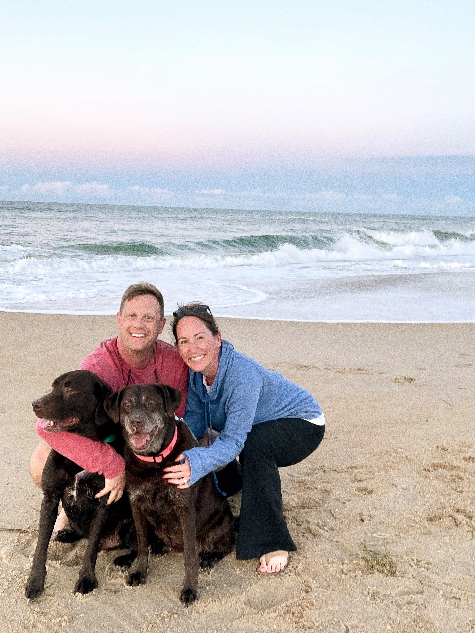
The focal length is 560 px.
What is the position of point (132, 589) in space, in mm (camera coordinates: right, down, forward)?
(-554, 1441, 2931)

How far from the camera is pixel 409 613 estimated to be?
2.70m

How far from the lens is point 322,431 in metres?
3.73

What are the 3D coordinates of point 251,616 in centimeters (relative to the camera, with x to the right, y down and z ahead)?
(7, 144, 269)

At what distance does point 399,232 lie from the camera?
37349 mm

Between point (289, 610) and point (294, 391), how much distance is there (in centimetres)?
136

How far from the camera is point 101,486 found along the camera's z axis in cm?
303

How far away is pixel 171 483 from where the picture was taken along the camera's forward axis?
2.88 m

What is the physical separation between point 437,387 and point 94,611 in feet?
14.9

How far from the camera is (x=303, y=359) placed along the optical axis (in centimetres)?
720

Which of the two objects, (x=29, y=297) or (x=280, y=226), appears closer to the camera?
(x=29, y=297)

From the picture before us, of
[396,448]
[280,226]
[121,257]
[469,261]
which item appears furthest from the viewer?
[280,226]

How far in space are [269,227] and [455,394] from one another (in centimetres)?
3524

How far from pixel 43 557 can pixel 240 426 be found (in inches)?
48.9

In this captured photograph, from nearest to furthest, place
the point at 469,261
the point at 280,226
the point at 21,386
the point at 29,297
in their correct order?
the point at 21,386 → the point at 29,297 → the point at 469,261 → the point at 280,226

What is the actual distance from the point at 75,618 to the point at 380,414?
3.49m

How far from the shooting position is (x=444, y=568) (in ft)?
10.0

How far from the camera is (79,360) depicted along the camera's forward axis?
668 cm

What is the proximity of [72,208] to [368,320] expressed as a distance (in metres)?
52.3

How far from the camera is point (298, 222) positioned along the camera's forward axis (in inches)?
2060

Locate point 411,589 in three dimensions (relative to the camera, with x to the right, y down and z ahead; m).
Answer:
(0.88, 1.38, 2.88)

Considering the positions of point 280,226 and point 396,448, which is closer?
point 396,448

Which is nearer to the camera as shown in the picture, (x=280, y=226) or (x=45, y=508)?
(x=45, y=508)
